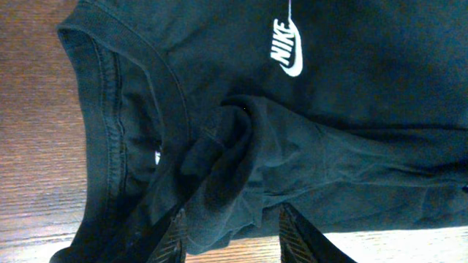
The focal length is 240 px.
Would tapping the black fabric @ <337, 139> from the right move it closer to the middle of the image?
Yes
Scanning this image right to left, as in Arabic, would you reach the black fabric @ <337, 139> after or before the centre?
Before
